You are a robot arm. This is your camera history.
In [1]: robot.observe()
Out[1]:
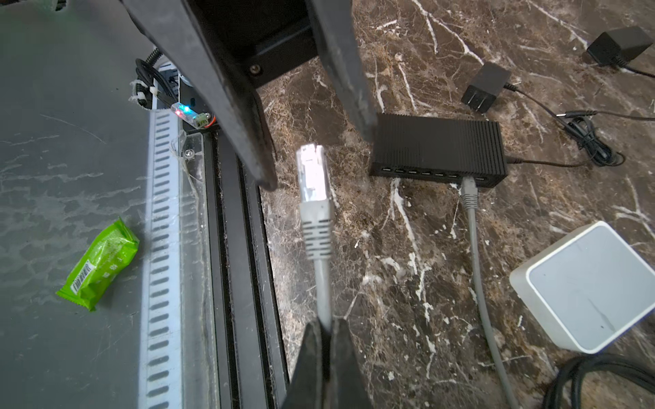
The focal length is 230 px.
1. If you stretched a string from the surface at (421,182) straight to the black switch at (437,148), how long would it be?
0.038 metres.
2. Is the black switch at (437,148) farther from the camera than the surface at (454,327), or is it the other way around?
The black switch at (437,148).
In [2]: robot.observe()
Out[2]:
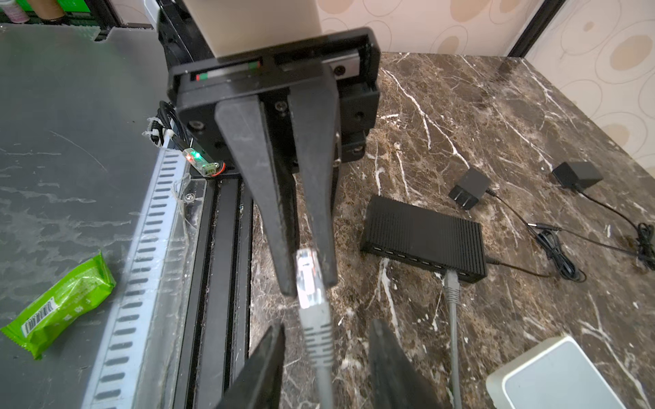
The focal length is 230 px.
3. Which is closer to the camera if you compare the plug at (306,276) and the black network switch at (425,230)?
The plug.
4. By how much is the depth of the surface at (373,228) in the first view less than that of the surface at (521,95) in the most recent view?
0.268 metres.
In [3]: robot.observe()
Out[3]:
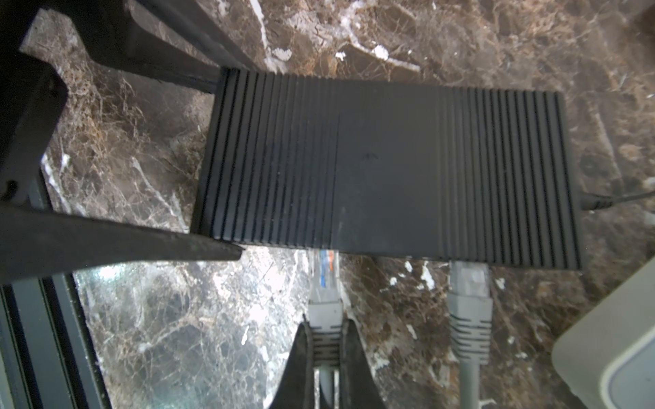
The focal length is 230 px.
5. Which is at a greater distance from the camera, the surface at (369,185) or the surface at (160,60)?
The surface at (160,60).
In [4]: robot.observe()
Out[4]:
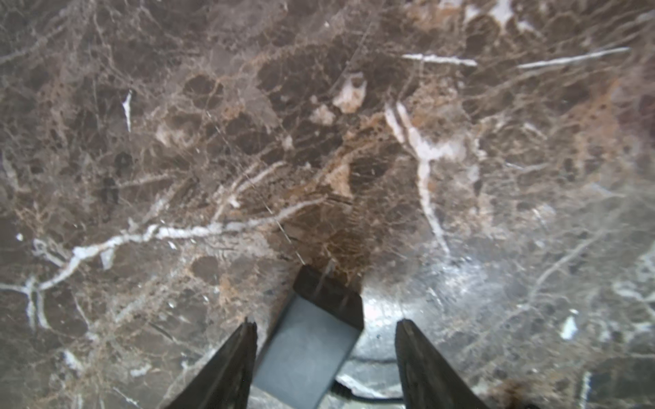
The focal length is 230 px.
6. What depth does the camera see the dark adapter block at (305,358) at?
0.097 metres.
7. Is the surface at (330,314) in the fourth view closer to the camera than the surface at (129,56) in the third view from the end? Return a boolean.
True
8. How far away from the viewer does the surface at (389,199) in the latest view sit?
0.108 metres.
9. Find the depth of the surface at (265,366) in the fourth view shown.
0.099 metres.
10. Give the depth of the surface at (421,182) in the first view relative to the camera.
0.267 metres.
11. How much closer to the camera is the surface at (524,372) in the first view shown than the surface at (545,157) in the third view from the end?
0.217 metres.
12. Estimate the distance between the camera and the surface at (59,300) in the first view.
0.228 metres.
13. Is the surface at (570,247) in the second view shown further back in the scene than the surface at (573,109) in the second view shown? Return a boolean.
False
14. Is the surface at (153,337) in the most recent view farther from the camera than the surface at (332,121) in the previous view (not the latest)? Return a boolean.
True
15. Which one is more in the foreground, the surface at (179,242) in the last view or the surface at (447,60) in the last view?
The surface at (447,60) in the last view.
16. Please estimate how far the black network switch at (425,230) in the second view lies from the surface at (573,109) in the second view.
0.536 metres.
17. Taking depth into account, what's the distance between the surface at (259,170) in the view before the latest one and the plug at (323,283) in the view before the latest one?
0.047 metres.
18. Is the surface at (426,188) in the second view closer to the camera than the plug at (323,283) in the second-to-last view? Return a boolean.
False
